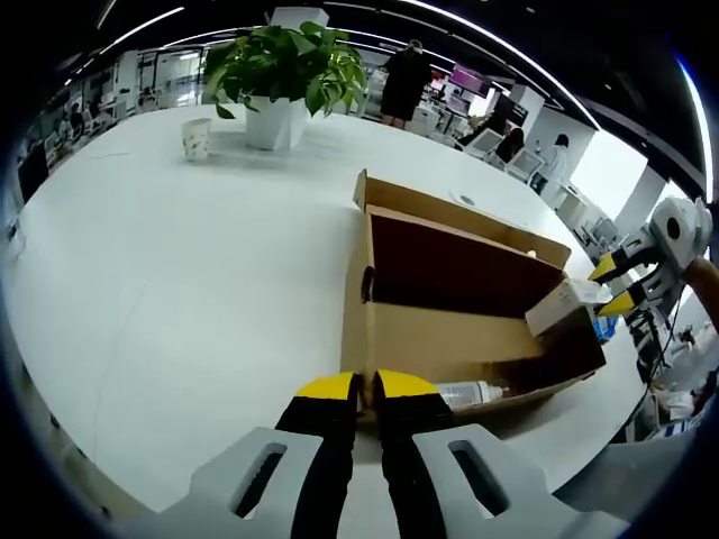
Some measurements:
Prompt: For the white table seen at [169, 281] and the white carton seen at [562, 305], which is farther from the camera?
Response: white table

Prompt: Would the tube seen at [470, 393] be farther from the viewpoint than the open box seen at [449, 337]?
Response: No

Prompt: the depth at the surface at [416, 345] in cm? Just the number.
Response: 22

Prompt: Tell me the distance from the camera to the surface at [343, 257]. Give it in cm. Just the number.
Response: 29

Prompt: Work out how far the surface at [416, 345] is from the white carton seen at [562, 305]. Give it in cm. Just the number.
Response: 14

Prompt: Distance of the surface at [549, 229] from the lens in cm? Just the number.
Response: 64

Prompt: Can you tell how far the surface at [475, 149] is from the camera in cm? Just the number.
Response: 222

